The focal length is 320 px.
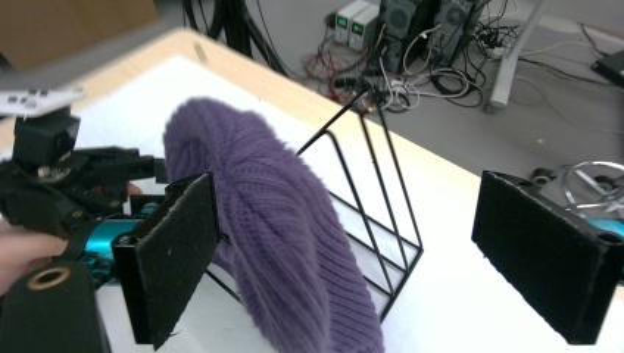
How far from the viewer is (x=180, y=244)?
0.075m

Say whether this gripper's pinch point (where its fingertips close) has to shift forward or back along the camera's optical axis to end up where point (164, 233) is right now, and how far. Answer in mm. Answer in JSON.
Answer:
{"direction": "back", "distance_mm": 45}

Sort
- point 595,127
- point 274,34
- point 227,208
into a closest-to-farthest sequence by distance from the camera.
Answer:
point 227,208
point 595,127
point 274,34

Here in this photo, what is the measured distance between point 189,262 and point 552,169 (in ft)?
4.872

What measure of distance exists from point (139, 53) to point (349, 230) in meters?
0.512

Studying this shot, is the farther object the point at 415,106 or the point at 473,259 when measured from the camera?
the point at 415,106

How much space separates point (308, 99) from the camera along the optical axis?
50.8 centimetres

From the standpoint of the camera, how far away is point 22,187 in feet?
0.713

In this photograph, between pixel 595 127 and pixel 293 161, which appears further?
pixel 595 127

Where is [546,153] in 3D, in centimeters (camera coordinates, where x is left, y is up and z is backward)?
(-96.5, 9.1, -130.7)

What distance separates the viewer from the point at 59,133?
230mm

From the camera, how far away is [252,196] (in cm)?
11.6

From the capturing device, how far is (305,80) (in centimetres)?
157.0

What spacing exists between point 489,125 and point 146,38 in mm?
1776

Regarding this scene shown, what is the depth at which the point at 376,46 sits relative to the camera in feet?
5.017

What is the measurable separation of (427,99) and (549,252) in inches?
60.94

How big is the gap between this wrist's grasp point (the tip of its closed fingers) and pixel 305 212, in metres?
0.027

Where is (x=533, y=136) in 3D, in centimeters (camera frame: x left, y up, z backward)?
(-95.1, 17.1, -136.6)

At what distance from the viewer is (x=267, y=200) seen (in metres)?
0.117

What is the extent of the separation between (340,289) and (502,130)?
1481 mm

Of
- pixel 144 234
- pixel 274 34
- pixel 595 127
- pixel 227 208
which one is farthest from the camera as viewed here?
pixel 274 34

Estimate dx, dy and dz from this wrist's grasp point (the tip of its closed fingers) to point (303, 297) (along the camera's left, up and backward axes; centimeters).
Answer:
(1.2, -4.1, -1.1)

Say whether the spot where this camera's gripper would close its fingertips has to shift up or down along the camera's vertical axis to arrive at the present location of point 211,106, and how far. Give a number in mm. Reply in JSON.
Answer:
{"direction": "up", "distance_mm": 39}

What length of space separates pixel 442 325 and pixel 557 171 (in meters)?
1.221

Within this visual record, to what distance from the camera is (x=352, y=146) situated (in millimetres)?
442

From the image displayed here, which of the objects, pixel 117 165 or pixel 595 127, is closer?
pixel 117 165

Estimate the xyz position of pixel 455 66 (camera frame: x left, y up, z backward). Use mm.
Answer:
(-739, 563, -1645)
